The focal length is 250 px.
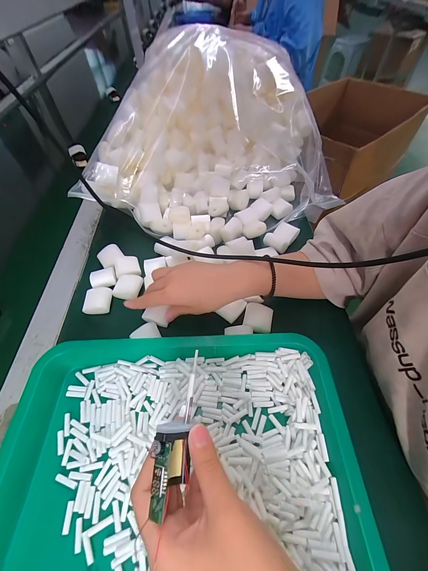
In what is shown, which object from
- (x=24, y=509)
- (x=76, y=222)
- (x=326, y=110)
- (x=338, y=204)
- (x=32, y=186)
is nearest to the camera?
(x=24, y=509)

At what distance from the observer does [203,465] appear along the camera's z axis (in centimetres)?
16.0

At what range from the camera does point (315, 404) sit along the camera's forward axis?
26.1cm

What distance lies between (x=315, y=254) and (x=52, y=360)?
345mm

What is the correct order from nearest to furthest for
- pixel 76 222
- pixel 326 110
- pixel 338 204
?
1. pixel 338 204
2. pixel 76 222
3. pixel 326 110

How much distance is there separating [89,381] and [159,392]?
0.089 metres

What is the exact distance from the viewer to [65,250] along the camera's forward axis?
1.433ft

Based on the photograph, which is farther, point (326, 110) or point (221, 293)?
point (326, 110)

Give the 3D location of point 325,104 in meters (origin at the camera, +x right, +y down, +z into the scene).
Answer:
(0.433, -0.703, 0.958)

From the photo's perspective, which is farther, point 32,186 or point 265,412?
point 32,186

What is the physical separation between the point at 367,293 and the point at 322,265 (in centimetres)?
7.7

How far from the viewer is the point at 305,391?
0.274m

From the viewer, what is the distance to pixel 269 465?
0.765ft

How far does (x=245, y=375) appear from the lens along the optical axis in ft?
0.946

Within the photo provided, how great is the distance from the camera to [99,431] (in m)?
0.262

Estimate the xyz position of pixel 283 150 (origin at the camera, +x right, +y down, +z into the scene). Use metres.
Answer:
(0.138, -0.268, 0.489)

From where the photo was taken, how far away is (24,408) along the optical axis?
10.73 inches

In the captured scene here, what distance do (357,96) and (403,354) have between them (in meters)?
1.180

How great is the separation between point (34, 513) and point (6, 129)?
1.227 meters

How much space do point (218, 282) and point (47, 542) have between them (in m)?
0.283

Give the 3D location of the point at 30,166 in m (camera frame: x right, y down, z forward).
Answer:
(-0.787, -0.509, 1.054)

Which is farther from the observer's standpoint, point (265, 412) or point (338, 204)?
point (338, 204)

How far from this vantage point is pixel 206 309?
29.6 centimetres
